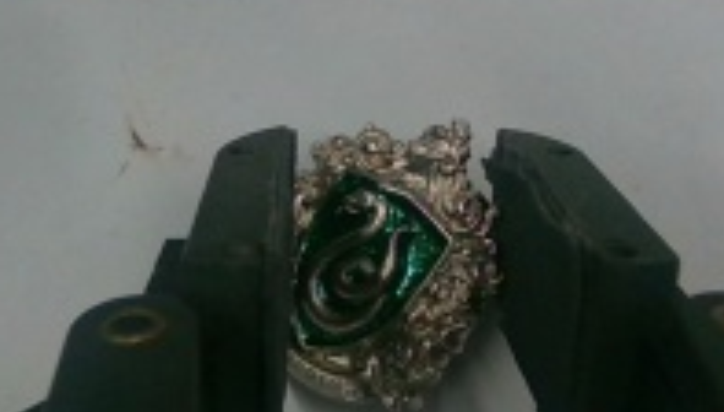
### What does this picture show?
An ornate silvery metal piece with a snake on a green shield sits between two dark gripper jaws, above a pale surface.

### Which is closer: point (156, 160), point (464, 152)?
point (464, 152)

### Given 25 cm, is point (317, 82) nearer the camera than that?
yes

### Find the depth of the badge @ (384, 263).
10.4 cm

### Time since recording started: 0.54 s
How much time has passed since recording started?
0.54 s

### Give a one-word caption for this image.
Crest

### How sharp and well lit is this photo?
The photo is dim and somewhat soft, with little fine detail in the dark areas.

